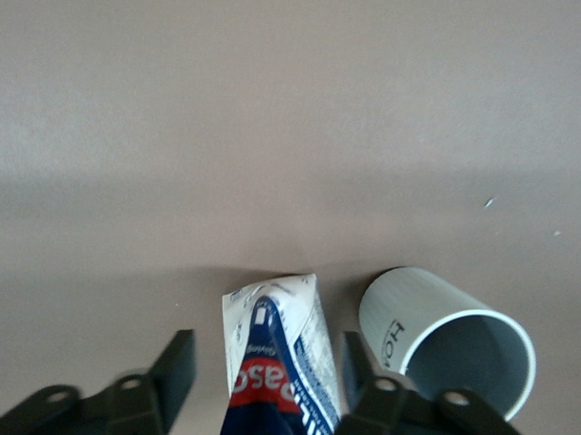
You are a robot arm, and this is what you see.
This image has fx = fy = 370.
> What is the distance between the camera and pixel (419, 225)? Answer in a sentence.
In this image, the depth of pixel (419, 225) is roughly 294 millimetres.
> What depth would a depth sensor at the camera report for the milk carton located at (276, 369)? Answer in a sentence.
In this image, the depth of the milk carton located at (276, 369) is roughly 137 millimetres.
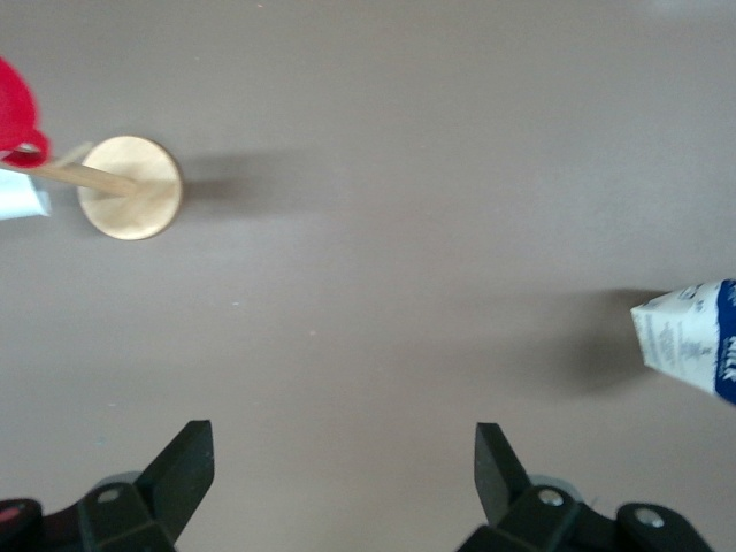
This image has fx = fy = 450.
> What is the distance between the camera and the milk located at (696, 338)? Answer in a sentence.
In this image, the depth of the milk located at (696, 338) is roughly 444 millimetres.
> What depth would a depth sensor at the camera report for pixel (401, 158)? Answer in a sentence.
In this image, the depth of pixel (401, 158) is roughly 530 millimetres.
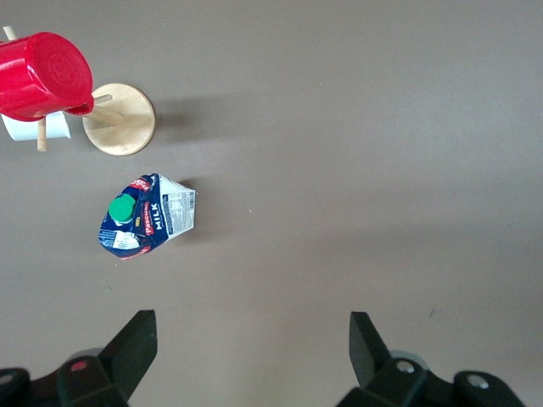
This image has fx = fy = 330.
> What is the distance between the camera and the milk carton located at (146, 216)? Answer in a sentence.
In this image, the depth of the milk carton located at (146, 216) is roughly 453 millimetres.
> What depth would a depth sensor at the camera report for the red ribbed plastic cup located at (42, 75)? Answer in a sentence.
In this image, the depth of the red ribbed plastic cup located at (42, 75) is roughly 286 millimetres.
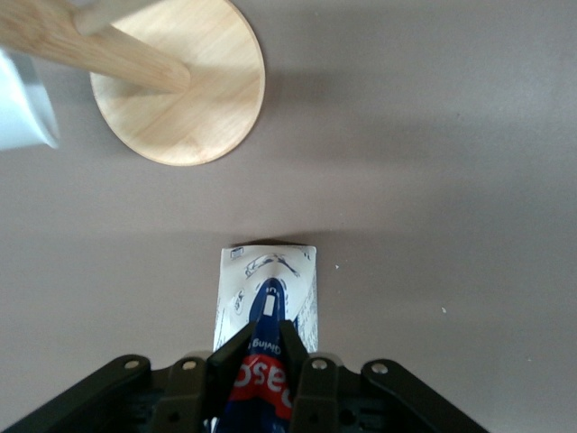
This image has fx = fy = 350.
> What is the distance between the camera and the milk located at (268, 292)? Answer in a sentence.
In this image, the depth of the milk located at (268, 292) is roughly 177 millimetres.
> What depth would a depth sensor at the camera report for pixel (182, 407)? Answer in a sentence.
In this image, the depth of pixel (182, 407) is roughly 91 millimetres.
